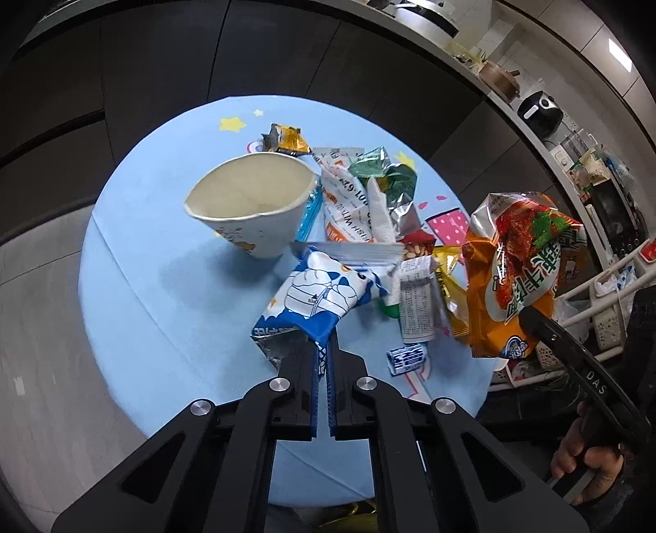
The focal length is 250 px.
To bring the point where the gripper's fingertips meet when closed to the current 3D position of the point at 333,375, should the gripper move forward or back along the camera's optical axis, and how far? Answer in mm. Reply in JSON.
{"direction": "back", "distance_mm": 46}

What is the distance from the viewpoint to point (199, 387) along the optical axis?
0.508ft

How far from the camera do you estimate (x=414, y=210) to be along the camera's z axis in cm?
25.3

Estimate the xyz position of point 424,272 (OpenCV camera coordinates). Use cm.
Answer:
(9.0, -0.3, 21.0)

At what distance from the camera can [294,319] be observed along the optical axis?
114 mm

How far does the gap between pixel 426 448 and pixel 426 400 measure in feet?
0.62

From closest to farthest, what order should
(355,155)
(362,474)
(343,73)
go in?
(362,474)
(355,155)
(343,73)

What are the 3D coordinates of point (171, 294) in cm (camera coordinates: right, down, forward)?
(-12.0, 1.5, 17.5)

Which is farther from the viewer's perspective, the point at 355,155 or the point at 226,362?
the point at 355,155

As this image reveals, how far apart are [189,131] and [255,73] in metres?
0.53

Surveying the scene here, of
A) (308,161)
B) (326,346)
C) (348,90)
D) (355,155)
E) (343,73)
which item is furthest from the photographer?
(348,90)

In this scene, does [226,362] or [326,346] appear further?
[226,362]

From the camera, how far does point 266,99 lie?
0.33 metres

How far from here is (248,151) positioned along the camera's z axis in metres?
0.27

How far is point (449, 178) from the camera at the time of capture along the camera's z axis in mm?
1370

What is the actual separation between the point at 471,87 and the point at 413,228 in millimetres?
1306

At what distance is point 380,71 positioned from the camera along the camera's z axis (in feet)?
2.29

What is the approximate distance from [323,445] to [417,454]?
15.4 cm

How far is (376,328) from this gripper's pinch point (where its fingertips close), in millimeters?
117

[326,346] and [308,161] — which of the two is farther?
[308,161]

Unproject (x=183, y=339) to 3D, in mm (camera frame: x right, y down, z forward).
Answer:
(-104, 48, 165)

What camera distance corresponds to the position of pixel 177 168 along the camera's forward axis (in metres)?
0.22

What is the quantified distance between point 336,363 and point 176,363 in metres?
0.13

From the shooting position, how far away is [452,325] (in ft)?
0.90

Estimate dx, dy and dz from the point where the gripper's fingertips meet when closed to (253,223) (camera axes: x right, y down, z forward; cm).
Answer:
(-4.0, -6.6, 1.5)

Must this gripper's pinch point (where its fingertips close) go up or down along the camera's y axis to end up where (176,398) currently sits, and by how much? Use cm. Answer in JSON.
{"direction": "down", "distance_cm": 5.4}

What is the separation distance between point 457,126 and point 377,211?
1.49m
